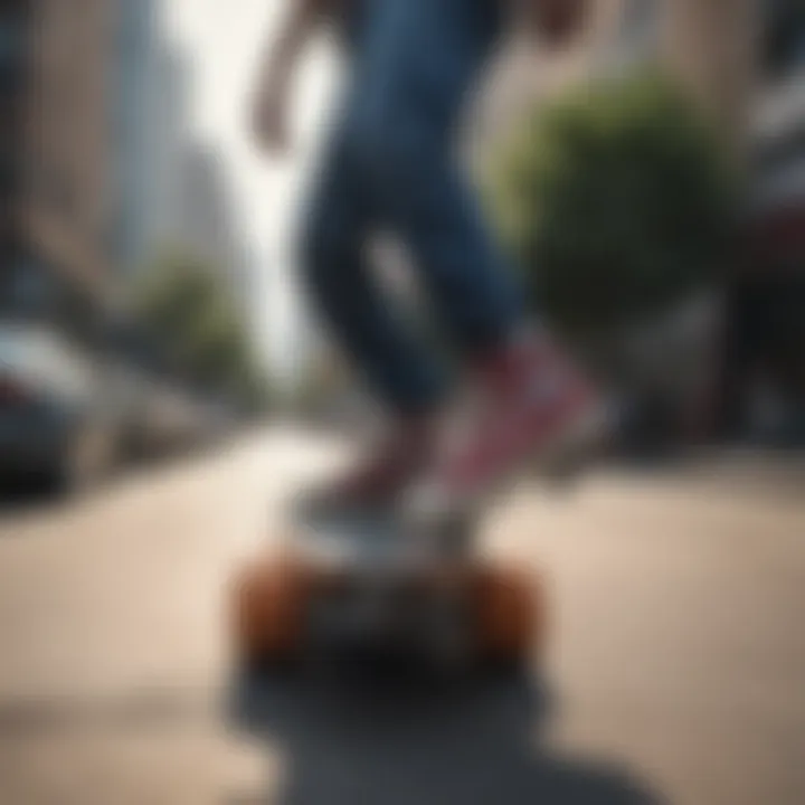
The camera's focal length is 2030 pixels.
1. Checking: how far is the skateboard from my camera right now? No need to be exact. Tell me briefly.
It's roughly 5 feet from the lens.
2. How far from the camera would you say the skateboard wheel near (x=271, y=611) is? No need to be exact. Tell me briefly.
It's roughly 5 feet from the lens.
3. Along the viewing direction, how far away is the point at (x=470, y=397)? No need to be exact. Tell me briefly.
I'd say 5 feet.
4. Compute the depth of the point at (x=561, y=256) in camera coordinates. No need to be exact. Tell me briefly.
About 5 feet.
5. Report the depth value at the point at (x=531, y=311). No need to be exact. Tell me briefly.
It's about 5 feet away.
